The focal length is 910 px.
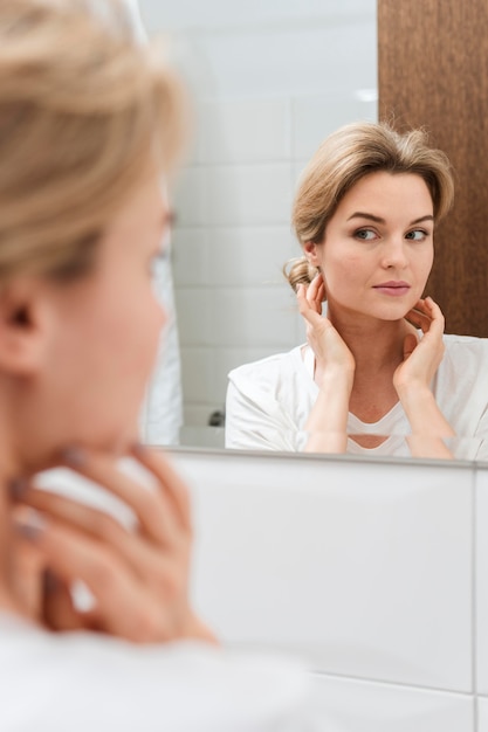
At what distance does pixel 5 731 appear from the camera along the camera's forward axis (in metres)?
0.34

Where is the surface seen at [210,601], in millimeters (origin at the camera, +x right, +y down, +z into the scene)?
(-35, 242, 934)

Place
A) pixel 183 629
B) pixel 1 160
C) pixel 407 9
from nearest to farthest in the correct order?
1. pixel 1 160
2. pixel 183 629
3. pixel 407 9

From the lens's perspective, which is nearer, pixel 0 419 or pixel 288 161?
pixel 0 419

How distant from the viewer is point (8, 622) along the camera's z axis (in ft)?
1.20

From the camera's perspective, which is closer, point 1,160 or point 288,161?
point 1,160

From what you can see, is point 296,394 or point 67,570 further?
point 296,394

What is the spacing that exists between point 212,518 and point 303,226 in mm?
311

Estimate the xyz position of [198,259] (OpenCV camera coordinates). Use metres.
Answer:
(-0.05, -0.11, 0.92)

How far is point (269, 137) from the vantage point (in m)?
0.88

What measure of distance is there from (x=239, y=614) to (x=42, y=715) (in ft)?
1.96

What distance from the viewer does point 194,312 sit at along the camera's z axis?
0.93 meters

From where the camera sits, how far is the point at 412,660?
33.9 inches

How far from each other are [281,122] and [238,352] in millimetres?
230

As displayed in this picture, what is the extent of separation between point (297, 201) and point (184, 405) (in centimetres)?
24

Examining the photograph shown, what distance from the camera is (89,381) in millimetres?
398

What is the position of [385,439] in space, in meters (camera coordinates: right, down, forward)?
(0.14, 0.07, 0.87)

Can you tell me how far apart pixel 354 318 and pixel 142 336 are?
18.7 inches

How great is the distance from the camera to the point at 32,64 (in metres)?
0.36

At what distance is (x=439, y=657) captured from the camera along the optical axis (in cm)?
85

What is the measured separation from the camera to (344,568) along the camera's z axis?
2.89ft

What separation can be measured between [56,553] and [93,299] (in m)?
0.11

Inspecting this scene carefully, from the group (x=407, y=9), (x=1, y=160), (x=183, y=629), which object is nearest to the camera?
(x=1, y=160)
